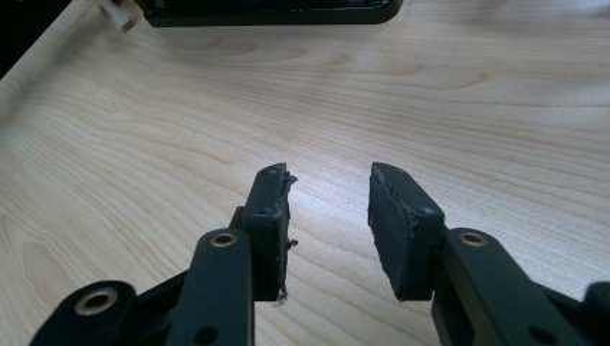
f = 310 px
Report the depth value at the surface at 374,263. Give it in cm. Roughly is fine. Roughly 14 cm from the viewpoint.
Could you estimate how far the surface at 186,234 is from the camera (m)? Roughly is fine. About 0.19 m.
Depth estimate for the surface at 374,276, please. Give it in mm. That's 140 mm.
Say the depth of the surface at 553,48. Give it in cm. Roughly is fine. It's about 15 cm away.
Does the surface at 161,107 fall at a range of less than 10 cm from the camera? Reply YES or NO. NO
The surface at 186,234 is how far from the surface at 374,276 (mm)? It comes to 116 mm.
